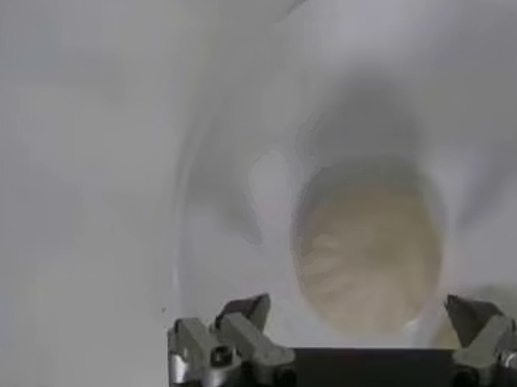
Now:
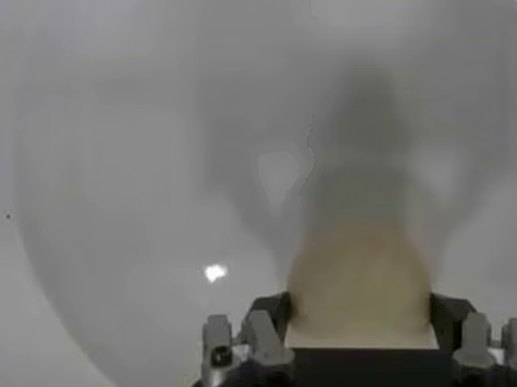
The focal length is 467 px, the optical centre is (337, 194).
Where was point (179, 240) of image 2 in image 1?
[321, 335]
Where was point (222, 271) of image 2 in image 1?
hidden
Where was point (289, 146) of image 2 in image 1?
[423, 242]
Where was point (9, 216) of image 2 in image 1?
[161, 315]
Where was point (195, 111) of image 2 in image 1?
[335, 212]
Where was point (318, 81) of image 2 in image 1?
[450, 179]
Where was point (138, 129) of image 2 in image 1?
[283, 232]
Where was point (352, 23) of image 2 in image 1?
[481, 123]
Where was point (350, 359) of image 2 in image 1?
on the gripper
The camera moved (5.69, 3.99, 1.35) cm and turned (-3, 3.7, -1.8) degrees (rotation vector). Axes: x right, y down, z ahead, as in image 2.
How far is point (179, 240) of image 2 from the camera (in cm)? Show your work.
Same point in image 1: (321, 335)
Lens distortion: small
Without the rotation = (321, 335) rotated by (3, -3.7, 1.8) degrees = (287, 308)
Shift in x = 287 − 179 = 108 px
Pixels from centre = 287 − 337 = -50 px
Depth = (focal length × move right − pixels from centre × move ahead) ÷ shift = (467 × 5.69 − (-50) × 1.35) ÷ 108 = (2657.23 − (-67.5)) ÷ 108 = 2724.73 ÷ 108 = 25.2 cm
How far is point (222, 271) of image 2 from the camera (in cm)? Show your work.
Same point in image 1: hidden, so can't triangulate
Depth by eye ≈ 25.2 cm
